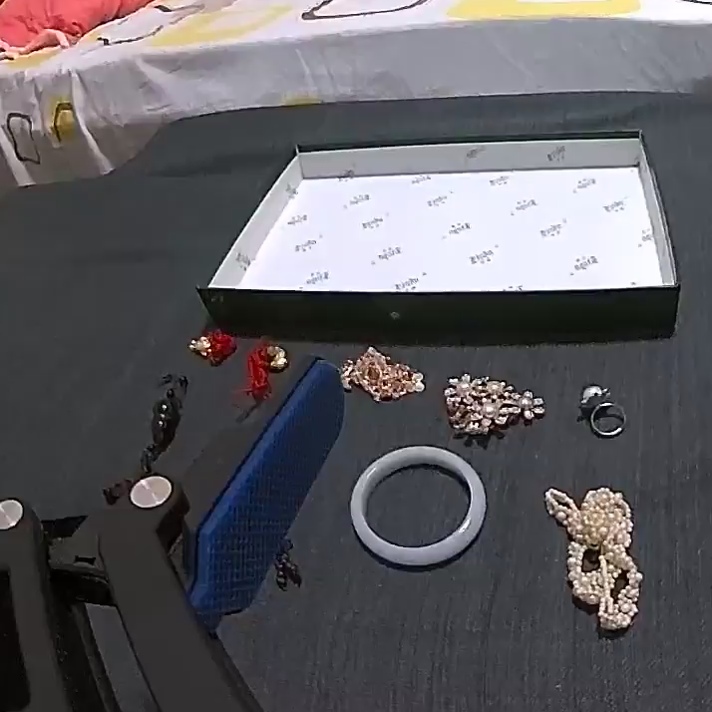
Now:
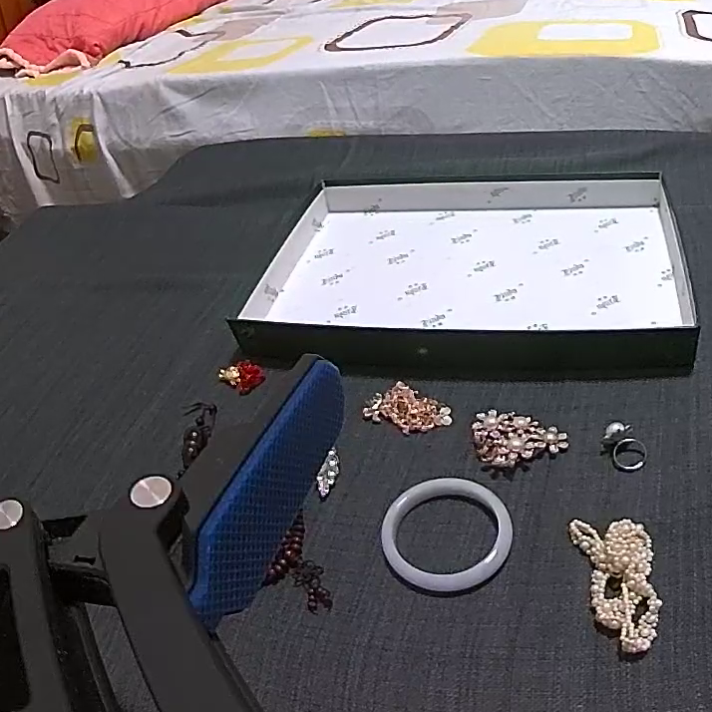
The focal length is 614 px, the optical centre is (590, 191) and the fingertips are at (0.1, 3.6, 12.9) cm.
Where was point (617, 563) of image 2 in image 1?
[595, 534]
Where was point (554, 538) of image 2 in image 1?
[530, 508]
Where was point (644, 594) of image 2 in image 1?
[624, 567]
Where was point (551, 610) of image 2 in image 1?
[528, 583]
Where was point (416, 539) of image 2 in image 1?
[386, 511]
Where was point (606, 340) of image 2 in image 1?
[584, 301]
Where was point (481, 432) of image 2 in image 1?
[453, 398]
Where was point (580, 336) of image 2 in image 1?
[557, 297]
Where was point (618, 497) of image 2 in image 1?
[597, 464]
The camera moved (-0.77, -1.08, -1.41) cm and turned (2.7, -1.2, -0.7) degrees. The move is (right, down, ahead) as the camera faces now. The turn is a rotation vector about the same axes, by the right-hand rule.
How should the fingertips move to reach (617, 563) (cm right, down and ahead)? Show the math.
In image 1: (595, 534)
Lens distortion: too large to triangulate
Estimated depth ≈ 25.2 cm
Right of the camera ≈ 1.3 cm
Down from the camera ≈ 17.7 cm
From the fingertips = (right, down, depth) - fingertips = (1.3, 17.7, 25.2) - (0.1, 3.6, 12.9) = (1.2, 14.1, 12.3) cm
Between the fingers? no
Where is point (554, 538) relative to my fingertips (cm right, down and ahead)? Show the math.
In image 1: (530, 508)
Lens distortion: too large to triangulate
Estimated depth ≈ 28.2 cm
Right of the camera ≈ -1.9 cm
Down from the camera ≈ 18.1 cm
From the fingertips = (right, down, depth) - fingertips = (-1.9, 18.1, 28.2) - (0.1, 3.6, 12.9) = (-2.0, 14.5, 15.3) cm
Between the fingers? no
